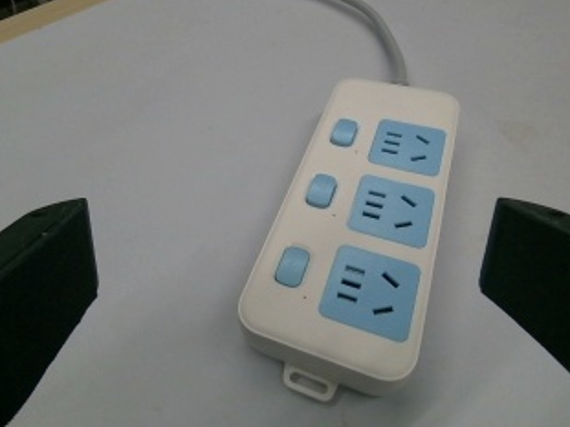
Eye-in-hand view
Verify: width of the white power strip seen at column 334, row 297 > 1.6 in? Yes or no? yes
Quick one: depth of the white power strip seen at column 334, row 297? I'd estimate 15.8 cm.
